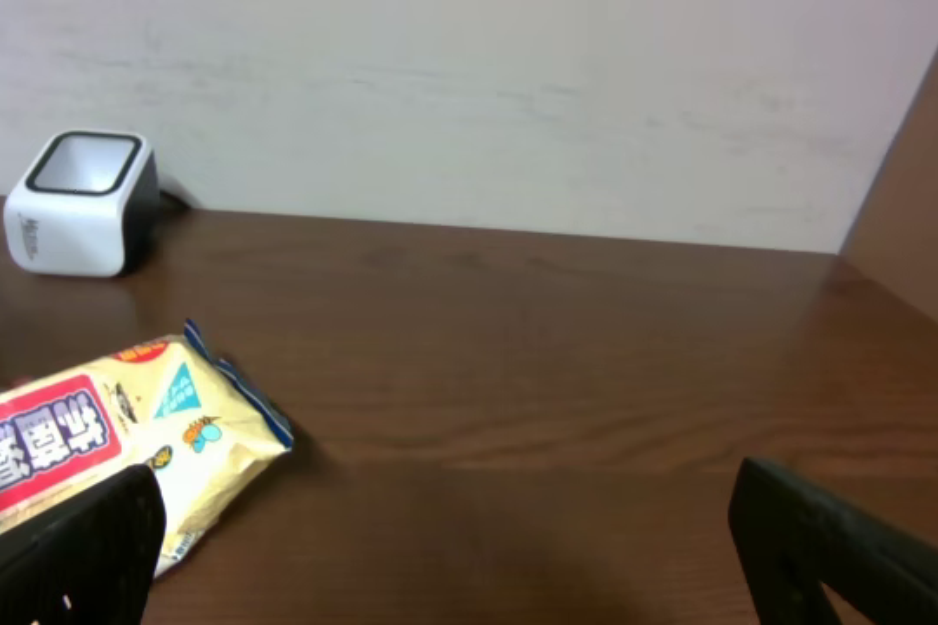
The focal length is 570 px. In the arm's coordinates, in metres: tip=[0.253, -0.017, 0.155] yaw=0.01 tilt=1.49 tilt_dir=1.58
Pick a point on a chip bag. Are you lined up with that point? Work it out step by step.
Chip bag: pixel (157, 407)
Going straight down, the gripper lands: below the picture
Offset right in the picture ≈ -0.127 m
Offset up in the picture ≈ 0.143 m
Picture right, in the arm's axes = (cos(yaw), sin(yaw)) = (cos(0.01), sin(0.01)) = (1.000, 0.010)
Picture up, in the arm's axes = (-sin(yaw), cos(yaw)) = (-0.010, 1.000)
Move = offset right · picture right + offset up · picture up = -0.127 · (1.000, 0.010) + 0.143 · (-0.010, 1.000) = (-0.128, 0.142) m
New position = tip + move = (0.253, -0.017) + (-0.128, 0.142) = (0.125, 0.125) m
Length of the move = √((-0.128)² + 0.142²) = 0.191 m
Lined up (within 0.02 m)? 0.191 ≥ 0.02, so no
